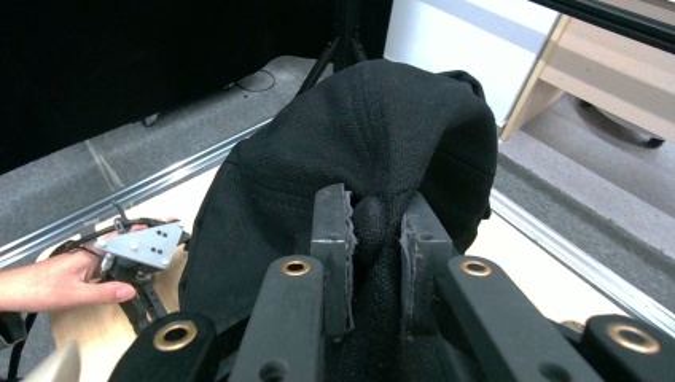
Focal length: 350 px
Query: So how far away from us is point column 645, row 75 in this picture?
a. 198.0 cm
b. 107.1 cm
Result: b.
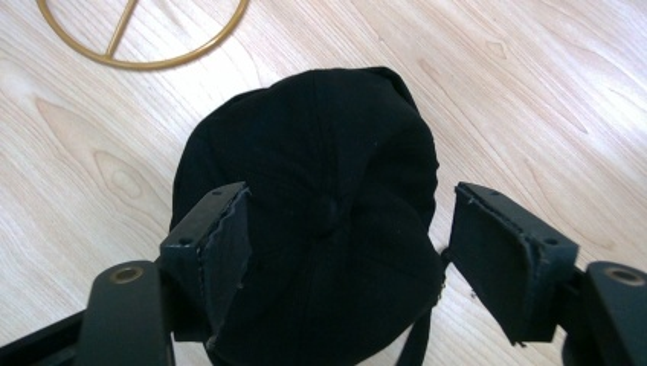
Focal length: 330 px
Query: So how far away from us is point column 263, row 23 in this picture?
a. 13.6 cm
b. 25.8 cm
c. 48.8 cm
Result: b.
